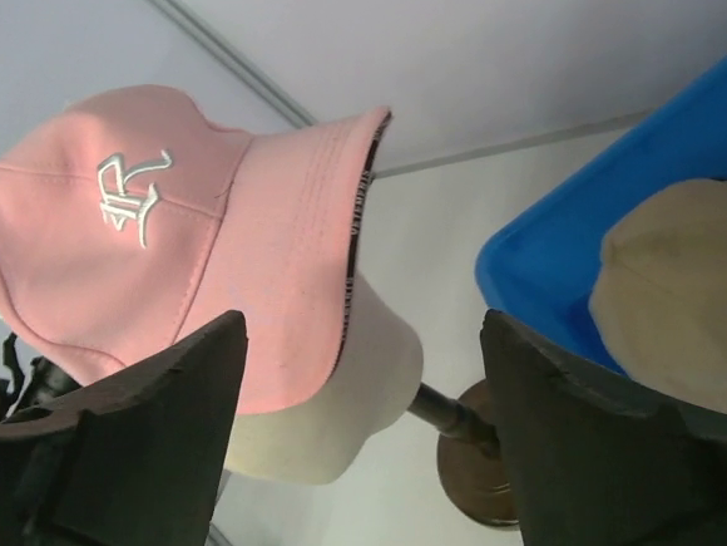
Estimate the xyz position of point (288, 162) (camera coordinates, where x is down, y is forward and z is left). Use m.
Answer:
(-0.048, 0.214, 0.033)

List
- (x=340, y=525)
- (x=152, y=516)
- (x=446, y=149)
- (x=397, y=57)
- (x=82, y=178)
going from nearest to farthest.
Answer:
1. (x=152, y=516)
2. (x=82, y=178)
3. (x=340, y=525)
4. (x=397, y=57)
5. (x=446, y=149)

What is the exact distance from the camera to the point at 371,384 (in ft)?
1.021

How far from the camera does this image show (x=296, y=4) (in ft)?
2.333

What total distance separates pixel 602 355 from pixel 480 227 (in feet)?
0.932

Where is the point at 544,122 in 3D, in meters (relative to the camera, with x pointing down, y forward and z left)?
(-0.225, 0.722, -0.271)

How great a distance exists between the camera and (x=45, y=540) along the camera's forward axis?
0.061m

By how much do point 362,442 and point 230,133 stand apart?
206mm

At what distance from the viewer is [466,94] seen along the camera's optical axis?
0.737 m

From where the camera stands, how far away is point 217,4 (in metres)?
0.784

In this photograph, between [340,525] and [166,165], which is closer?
[166,165]

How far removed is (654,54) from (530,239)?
278 millimetres

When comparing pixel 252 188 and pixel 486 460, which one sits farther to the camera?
pixel 486 460

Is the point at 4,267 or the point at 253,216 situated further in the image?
the point at 4,267

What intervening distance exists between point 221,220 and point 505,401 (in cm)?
15.2

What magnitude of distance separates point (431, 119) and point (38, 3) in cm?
62.4

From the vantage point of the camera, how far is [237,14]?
0.785m

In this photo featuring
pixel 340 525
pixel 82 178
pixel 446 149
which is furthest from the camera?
pixel 446 149

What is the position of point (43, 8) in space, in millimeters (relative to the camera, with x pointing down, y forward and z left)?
(-394, 720, 477)

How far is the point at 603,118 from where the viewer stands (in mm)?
666

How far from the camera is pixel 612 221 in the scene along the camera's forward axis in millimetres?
487

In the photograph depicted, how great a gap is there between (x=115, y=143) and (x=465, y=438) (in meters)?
0.381

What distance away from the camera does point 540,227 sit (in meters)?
0.488
